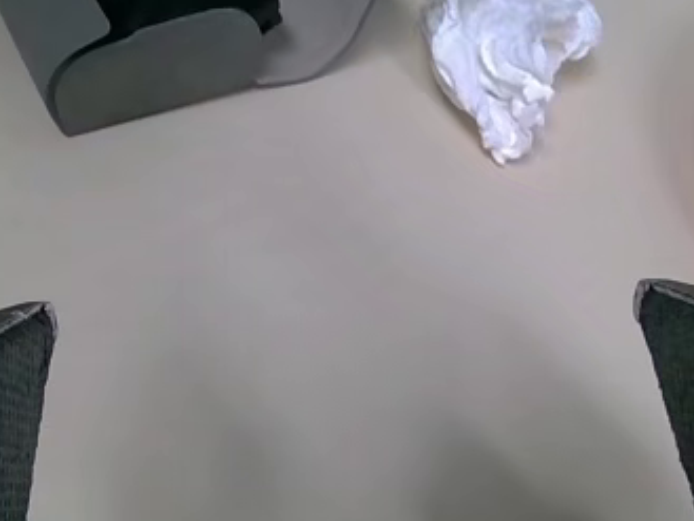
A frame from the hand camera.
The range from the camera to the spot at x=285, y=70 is 9.6 inches.
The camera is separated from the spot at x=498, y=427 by 7.4 inches.
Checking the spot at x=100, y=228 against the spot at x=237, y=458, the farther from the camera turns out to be the spot at x=100, y=228.
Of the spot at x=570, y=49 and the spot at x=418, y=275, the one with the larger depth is the spot at x=570, y=49.
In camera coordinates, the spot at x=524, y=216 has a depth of 9.1 inches.
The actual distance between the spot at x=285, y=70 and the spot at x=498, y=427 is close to 4.7 inches.
